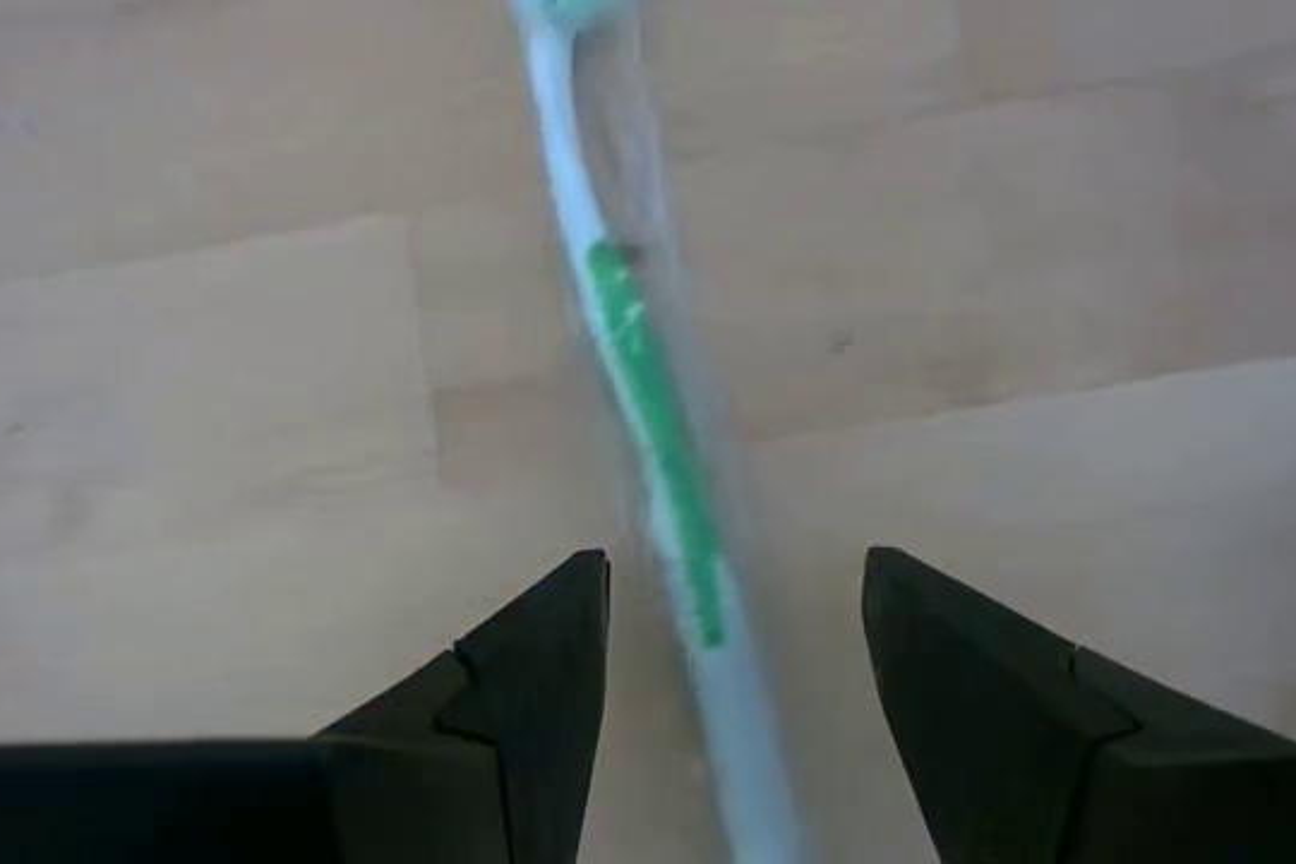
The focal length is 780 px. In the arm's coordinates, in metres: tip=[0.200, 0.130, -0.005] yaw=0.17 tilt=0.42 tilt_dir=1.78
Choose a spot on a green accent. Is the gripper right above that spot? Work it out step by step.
Green accent: pixel (651, 421)
Where the gripper would land: (728, 570)
Offset right in the image ≈ -0.011 m
Offset up in the image ≈ 0.022 m
Image right, in the arm's axes = (cos(yaw), sin(yaw)) = (cos(0.17), sin(0.17)) = (0.986, 0.169)
Image up, in the arm's axes = (-sin(yaw), cos(yaw)) = (-0.169, 0.986)
Move = offset right × image right + offset up × image up = -0.011 × (0.986, 0.169) + 0.022 × (-0.169, 0.986) = (-0.015, 0.020) m
Target = tip + move = (0.200, 0.130) + (-0.015, 0.020) = (0.185, 0.150) m
Distance to move = √((-0.015)² + 0.020²) = 0.025 m
Lined up (within 0.02 m)? 0.025 ≥ 0.02, so no
